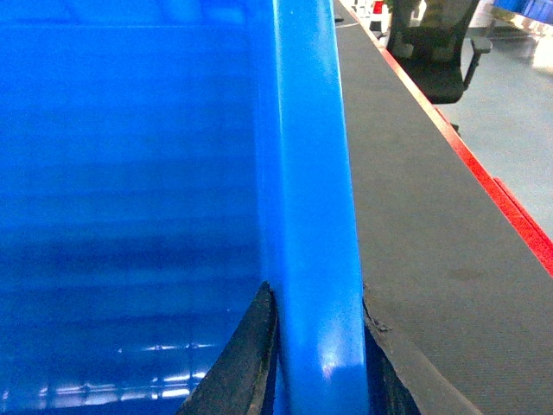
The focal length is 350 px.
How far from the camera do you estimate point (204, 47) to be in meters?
0.249

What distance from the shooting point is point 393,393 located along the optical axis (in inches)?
2.61

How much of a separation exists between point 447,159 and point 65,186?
1.895ft

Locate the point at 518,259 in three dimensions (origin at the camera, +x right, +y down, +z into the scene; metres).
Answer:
(0.290, 0.056, 0.427)

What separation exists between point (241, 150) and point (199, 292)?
10.0cm

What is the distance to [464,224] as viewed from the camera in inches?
18.80

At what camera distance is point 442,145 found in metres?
0.643

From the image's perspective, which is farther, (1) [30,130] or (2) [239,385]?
(1) [30,130]

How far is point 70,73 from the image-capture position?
24.2 centimetres

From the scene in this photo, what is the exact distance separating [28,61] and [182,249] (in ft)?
0.564

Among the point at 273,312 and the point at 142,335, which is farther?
the point at 142,335

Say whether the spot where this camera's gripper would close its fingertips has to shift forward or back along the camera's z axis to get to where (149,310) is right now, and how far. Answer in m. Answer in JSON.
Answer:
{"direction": "forward", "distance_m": 0.117}

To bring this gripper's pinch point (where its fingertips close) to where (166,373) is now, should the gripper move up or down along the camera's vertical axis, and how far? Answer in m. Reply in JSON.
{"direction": "down", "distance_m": 0.074}

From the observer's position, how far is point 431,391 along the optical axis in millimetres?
63

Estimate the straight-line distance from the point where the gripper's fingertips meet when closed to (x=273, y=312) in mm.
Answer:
21

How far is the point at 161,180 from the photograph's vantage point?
23.4 centimetres

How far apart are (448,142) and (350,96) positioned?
27.0 cm

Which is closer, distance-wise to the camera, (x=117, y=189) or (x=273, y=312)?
(x=273, y=312)

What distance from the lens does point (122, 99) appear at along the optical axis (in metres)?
0.242

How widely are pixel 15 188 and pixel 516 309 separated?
0.471 meters

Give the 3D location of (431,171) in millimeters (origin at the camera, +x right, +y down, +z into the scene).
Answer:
(247, -72, 578)

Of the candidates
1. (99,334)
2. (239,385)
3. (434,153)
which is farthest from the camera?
(434,153)

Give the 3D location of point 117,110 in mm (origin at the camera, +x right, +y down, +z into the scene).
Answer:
(-117, -73, 240)

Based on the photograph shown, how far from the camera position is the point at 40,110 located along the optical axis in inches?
9.30

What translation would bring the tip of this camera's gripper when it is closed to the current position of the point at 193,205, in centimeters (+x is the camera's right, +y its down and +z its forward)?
(-7.0, -2.9, 13.2)

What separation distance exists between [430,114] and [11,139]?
2.392 ft

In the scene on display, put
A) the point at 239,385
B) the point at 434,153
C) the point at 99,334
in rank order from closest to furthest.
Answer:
the point at 239,385 < the point at 99,334 < the point at 434,153
